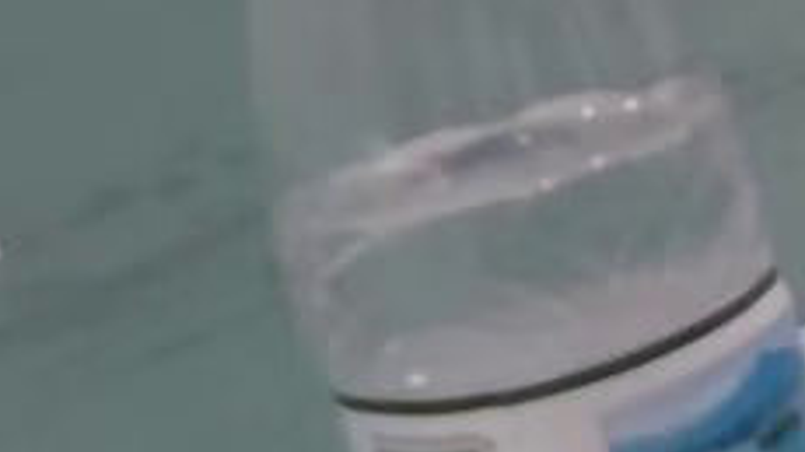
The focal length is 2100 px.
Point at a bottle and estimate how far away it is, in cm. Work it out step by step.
Location: (544, 310)
Endpoints: (347, 422), (779, 278)
Size in pixels = sqrt((779 - 347)^2 + (422 - 278)^2) = 455 px
True size ≈ 6.1 cm
Depth = focal length * true size / size in pixels = 2100 * 6.1 / 455 = 28.2 cm
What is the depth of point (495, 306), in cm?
27.4
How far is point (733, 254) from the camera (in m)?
0.278
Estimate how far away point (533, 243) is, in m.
0.270
